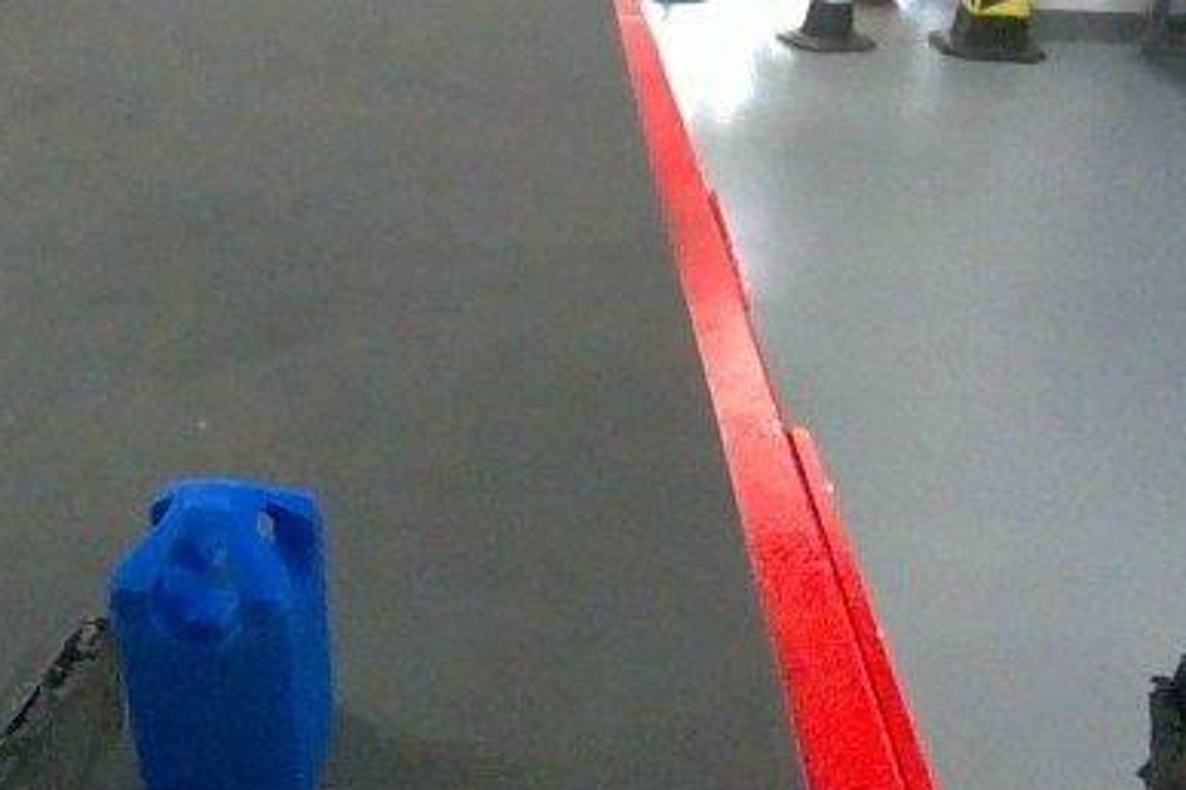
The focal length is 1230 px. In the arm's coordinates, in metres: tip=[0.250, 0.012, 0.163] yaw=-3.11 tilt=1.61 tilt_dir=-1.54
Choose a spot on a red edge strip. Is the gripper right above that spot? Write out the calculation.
Red edge strip: at (865, 763)
Going straight down, the gripper lands: below the image
Offset right in the image ≈ 0.106 m
Offset up in the image ≈ 0.185 m
Image right, in the arm's axes = (cos(yaw), sin(yaw)) = (cos(-3.11), sin(-3.11)) = (-1.000, -0.032)
Image up, in the arm's axes = (-sin(yaw), cos(yaw)) = (0.032, -1.000)
Move = offset right * image right + offset up * image up = 0.106 * (-1.000, -0.032) + 0.185 * (0.032, -1.000) = (-0.100, -0.188) m
Target = tip + move = (0.250, 0.012) + (-0.100, -0.188) = (0.150, -0.176) m
Distance to move = sqrt((-0.100)^2 + (-0.188)^2) = 0.213 m
Lined up (within 0.02 m)? 0.213 >= 0.02, so no
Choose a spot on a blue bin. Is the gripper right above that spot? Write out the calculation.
Blue bin: at (219, 595)
Going straight down, the gripper lands: below the image
Offset right in the image ≈ -0.075 m
Offset up in the image ≈ 0.158 m
Image right, in the arm's axes = (cos(yaw), sin(yaw)) = (cos(-3.11), sin(-3.11)) = (-1.000, -0.032)
Image up, in the arm's axes = (-sin(yaw), cos(yaw)) = (0.032, -1.000)
Move = offset right * image right + offset up * image up = -0.075 * (-1.000, -0.032) + 0.158 * (0.032, -1.000) = (0.080, -0.156) m
Target = tip + move = (0.250, 0.012) + (0.080, -0.156) = (0.330, -0.144) m
Distance to move = sqrt(0.080^2 + (-0.156)^2) = 0.175 m
Lined up (within 0.02 m)? 0.175 >= 0.02, so no
